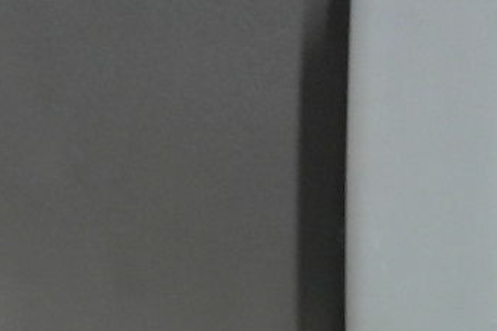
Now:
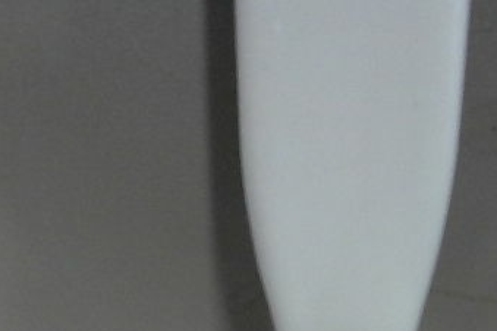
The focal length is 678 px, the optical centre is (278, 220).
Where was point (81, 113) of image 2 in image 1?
[146, 278]
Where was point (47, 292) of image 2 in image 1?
out of view
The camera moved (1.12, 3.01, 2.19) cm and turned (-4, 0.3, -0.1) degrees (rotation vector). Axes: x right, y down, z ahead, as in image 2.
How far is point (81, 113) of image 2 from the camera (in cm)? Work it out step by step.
Same point in image 1: (146, 278)
Lens distortion: small
With the camera's turn undone = (146, 278) rotated by (4, -0.3, 0.1) degrees = (143, 230)
Parallax in y = 230 - 113 = 117 px
Pixels from centre = 230 - 220 = 10 px
Depth = (focal length * move down - pixels from centre * move ahead) / parallax = (678 * 3.01 - 10 * 2.19) / 117 = (2040.78 - 21.9) / 117 = 2018.88 / 117 = 17.3 cm
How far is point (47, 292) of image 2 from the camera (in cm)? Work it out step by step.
Same point in image 1: out of view, so can't triangulate
Depth by eye: about 18.3 cm
